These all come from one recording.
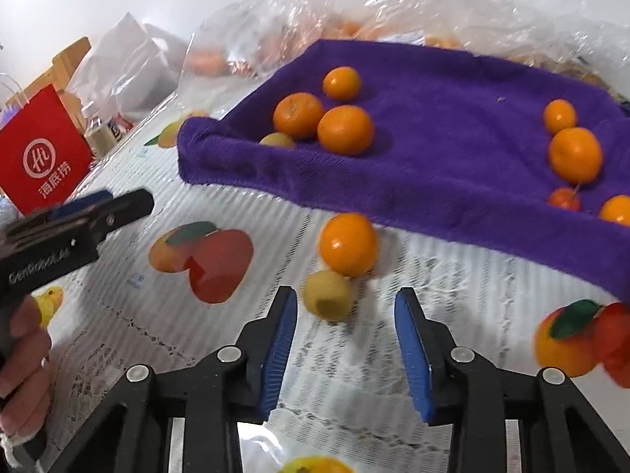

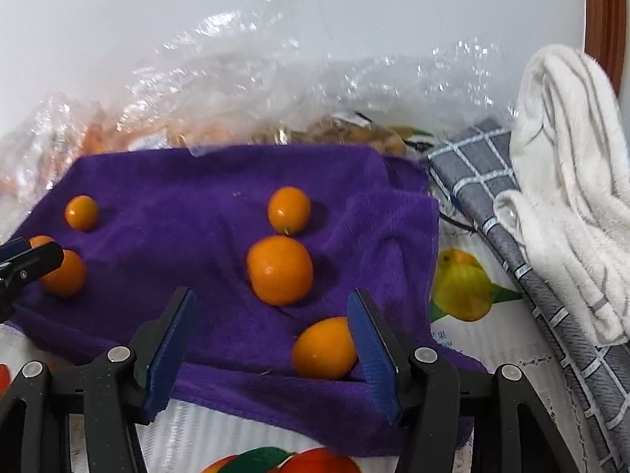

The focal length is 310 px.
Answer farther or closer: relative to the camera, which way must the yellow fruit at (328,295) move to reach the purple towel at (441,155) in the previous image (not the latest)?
farther
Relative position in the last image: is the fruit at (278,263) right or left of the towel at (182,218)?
right
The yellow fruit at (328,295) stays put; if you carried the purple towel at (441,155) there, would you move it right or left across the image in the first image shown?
left
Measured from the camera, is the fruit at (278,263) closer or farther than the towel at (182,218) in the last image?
closer
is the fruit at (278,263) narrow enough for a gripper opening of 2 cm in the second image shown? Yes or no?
no
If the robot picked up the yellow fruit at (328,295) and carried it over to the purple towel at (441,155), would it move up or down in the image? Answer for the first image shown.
up
